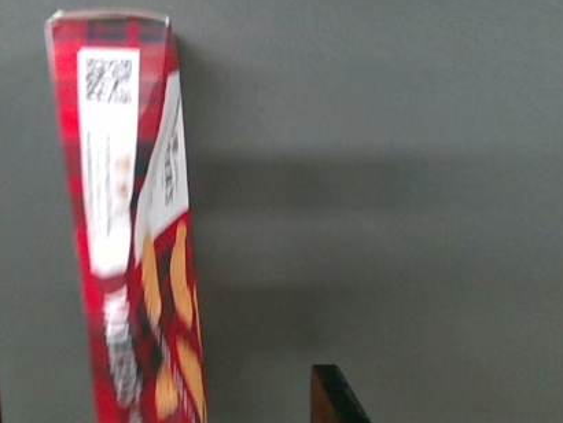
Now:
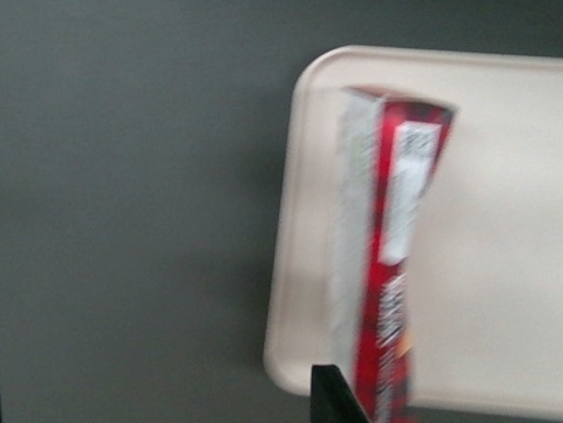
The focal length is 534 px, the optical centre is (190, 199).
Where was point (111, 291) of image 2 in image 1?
[422, 318]
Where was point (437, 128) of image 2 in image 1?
moved
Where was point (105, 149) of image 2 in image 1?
[400, 121]
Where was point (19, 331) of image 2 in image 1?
[296, 402]
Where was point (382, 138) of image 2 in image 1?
moved
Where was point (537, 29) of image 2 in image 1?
out of view
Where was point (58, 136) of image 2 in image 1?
[333, 116]
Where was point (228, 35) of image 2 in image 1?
out of view
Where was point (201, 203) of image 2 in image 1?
[538, 170]
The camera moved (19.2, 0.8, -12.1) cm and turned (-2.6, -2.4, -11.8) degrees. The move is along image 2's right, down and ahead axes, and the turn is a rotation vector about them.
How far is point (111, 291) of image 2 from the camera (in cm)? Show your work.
Same point in image 1: (422, 318)
Lens distortion: small
Corrected for the turn = (422, 318) rotated by (2.6, 2.4, 11.8) degrees = (419, 342)
Disparity in x = 419 - 111 = 308 px
Pixels from centre = 419 - 190 = 229 px
Depth = (focal length * move right - pixels from centre * move ahead) / disparity = (534 * 19.2 - 229 * (-12.1)) / 308 = (10252.8 - (-2770.9)) / 308 = 13023.7 / 308 = 42.3 cm
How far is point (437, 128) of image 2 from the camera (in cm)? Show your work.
Same point in image 1: it moved, so can't triangulate
Depth by eye ~ 27.1 cm
